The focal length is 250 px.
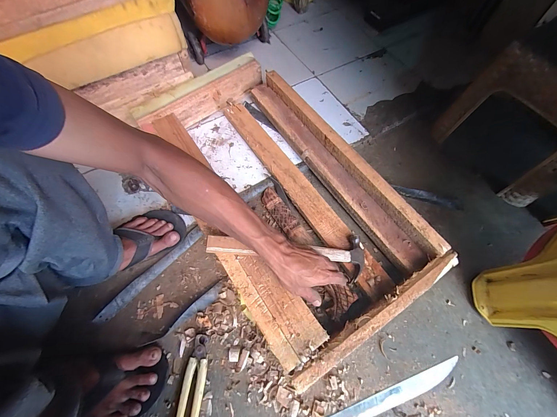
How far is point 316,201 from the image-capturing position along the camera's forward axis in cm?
59.6

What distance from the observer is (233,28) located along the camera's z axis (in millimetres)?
713

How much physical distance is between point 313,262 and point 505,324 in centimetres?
39.6

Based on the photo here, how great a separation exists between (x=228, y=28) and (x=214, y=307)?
75.0 cm

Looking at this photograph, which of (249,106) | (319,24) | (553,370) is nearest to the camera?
(553,370)

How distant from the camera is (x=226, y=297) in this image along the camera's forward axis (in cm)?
52.9

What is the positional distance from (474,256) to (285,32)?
91.9 centimetres

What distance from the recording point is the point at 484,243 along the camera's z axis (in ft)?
1.905

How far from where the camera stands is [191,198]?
0.351m

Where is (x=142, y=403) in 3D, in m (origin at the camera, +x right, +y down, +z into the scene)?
(-0.244, 0.350, 0.444)

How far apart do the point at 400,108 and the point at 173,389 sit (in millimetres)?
911

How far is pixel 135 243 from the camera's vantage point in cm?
55.0

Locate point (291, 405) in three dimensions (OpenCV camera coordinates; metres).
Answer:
(0.024, 0.357, 0.450)

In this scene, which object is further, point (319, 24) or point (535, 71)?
point (319, 24)

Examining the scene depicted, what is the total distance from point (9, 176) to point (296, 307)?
0.415 m

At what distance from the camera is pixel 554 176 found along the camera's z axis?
52.6cm

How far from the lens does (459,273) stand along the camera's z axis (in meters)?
0.557

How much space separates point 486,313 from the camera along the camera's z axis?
19.55 inches

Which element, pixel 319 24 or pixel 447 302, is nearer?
pixel 447 302

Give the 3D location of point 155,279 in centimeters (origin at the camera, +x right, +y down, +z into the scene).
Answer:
(-27.9, 16.0, 56.1)

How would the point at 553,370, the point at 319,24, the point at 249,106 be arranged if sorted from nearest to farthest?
1. the point at 553,370
2. the point at 249,106
3. the point at 319,24

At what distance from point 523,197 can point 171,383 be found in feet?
2.864
